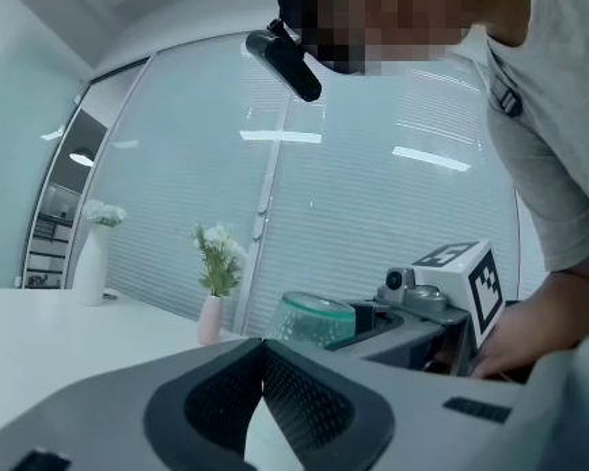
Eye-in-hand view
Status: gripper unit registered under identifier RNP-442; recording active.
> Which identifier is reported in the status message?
RNP-442
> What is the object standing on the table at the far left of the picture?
A white vase with white flowers
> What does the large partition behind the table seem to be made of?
The partition appears to be made of glass, with blinds visible in it.
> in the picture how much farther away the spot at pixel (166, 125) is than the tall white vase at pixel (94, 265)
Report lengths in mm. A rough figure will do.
Approx. 442 millimetres
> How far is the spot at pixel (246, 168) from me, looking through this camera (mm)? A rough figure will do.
Approx. 766 millimetres
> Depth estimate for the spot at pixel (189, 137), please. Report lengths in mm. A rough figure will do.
Approx. 825 millimetres
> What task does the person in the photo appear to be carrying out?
Operating a hand-held gripper at a table
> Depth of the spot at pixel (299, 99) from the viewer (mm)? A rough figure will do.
Approx. 818 millimetres
